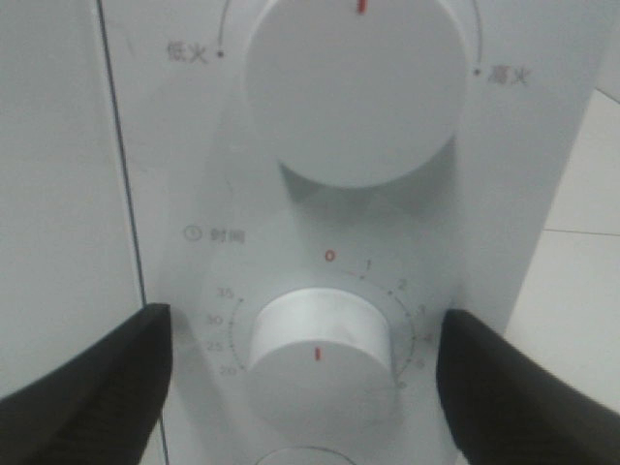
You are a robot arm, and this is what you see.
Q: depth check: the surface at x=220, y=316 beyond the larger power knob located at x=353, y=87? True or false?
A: True
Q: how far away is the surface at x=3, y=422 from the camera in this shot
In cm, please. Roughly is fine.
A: 7 cm
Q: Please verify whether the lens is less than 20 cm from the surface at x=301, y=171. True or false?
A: True
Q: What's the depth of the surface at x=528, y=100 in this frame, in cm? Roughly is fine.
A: 9 cm
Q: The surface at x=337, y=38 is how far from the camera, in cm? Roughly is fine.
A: 7 cm
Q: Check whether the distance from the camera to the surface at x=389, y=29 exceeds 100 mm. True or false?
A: False
